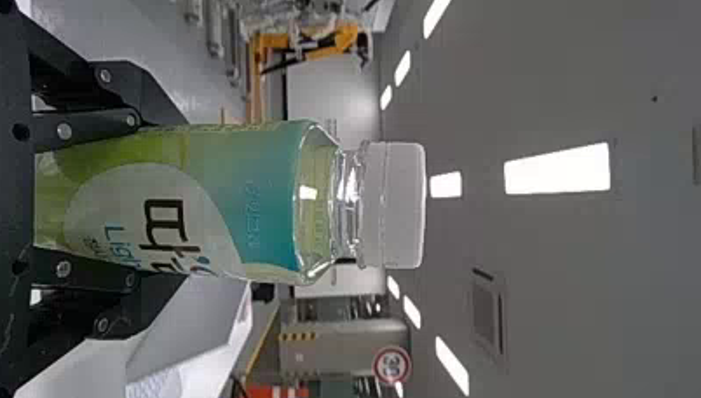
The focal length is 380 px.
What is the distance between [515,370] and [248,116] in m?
4.429

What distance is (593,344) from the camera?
232.4 cm

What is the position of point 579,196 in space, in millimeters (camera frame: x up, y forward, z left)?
(17, 2445, -1495)

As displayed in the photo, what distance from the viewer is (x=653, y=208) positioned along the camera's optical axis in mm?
1889

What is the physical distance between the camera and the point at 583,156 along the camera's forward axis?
238.6 cm

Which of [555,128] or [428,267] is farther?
[428,267]

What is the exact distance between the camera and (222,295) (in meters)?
0.831

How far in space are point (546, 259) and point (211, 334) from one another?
9.073 feet

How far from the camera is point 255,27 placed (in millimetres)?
5025

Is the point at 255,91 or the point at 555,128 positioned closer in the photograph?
the point at 555,128

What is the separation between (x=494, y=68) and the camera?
3.704m

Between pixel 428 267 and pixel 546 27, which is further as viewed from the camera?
pixel 428 267

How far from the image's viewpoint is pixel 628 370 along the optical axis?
2.057 metres

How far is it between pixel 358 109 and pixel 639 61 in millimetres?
8570

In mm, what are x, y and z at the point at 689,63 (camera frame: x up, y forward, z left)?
(615, 1698, -1539)

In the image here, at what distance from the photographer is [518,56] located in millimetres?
3246

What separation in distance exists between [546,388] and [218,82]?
4.161 meters

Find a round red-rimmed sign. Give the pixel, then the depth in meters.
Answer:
(393, 363), 4.477 meters
